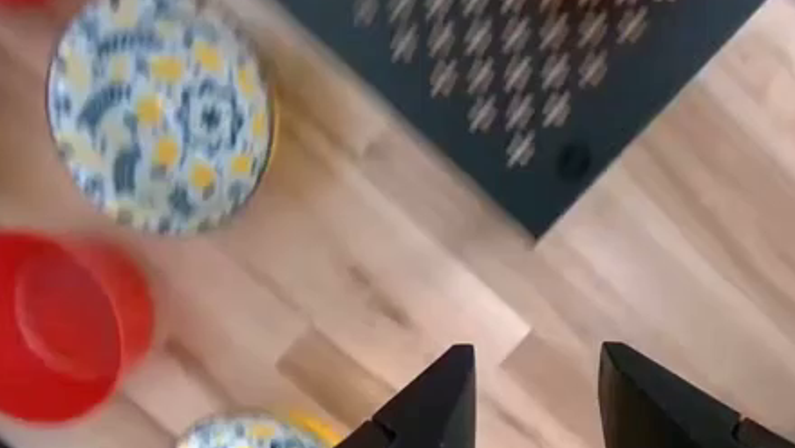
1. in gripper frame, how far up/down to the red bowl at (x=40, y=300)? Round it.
Shift 4 inches down.
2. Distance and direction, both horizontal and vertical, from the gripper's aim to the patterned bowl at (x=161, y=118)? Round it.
Left by 8 inches, up by 1 inch.
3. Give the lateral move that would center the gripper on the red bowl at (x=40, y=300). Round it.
Left by 12 inches.
